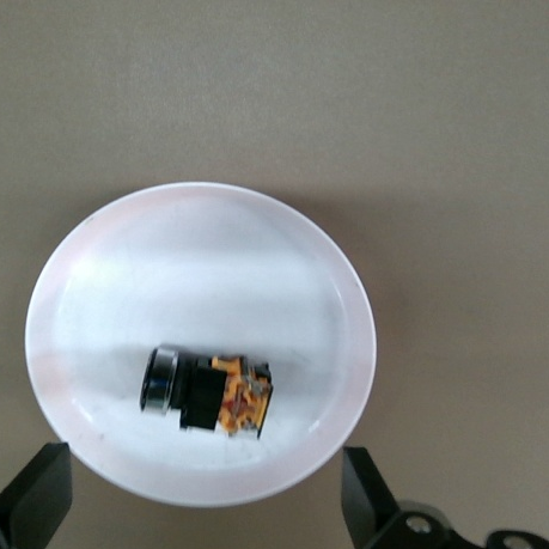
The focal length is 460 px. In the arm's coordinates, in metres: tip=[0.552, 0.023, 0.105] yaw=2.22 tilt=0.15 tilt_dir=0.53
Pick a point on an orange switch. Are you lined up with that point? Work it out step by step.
Orange switch: at (208, 394)
Going straight down, the gripper lands at: (221, 357)
Offset right in the image: about -0.007 m
Offset up in the image: about -0.014 m
Image right, in the arm's axes = (cos(yaw), sin(yaw)) = (cos(2.22), sin(2.22)) = (-0.605, 0.797)
Image up, in the arm's axes = (-sin(yaw), cos(yaw)) = (-0.797, -0.605)
Move = offset right * image right + offset up * image up = -0.007 * (-0.605, 0.797) + (-0.014) * (-0.797, -0.605) = (0.015, 0.003) m
Goal = tip + move = (0.552, 0.023) + (0.015, 0.003) = (0.567, 0.026) m
Length of the move = sqrt(0.015^2 + 0.003^2) = 0.015 m
Lined up (within 0.02 m)? 0.015 < 0.02, so yes
